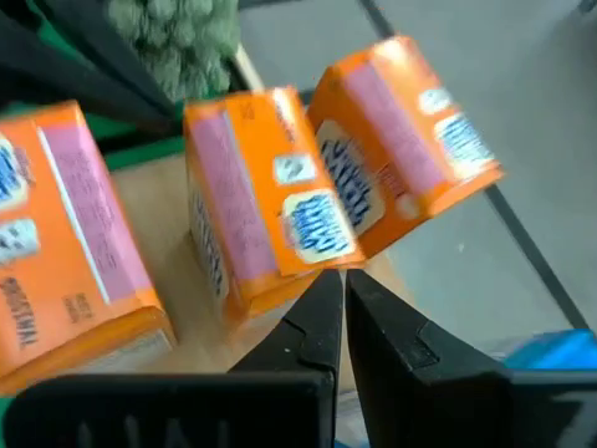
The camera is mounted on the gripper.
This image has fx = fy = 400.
Who's closer to the camera, point [341, 162] or point [531, 235]? Reply in plain English. Answer: In this photo, of point [341, 162] and point [531, 235], the one closer to the camera is point [341, 162].
Quick one: point [319, 24] nearer the lens than point [203, 188]? Answer: no
Point [478, 291]: less than 2400 mm from camera? Answer: yes
Out of point [117, 40] and point [98, 164], which one is the farther away? Reply in plain English. Answer: Of point [117, 40] and point [98, 164], the one sitting further away is point [117, 40].
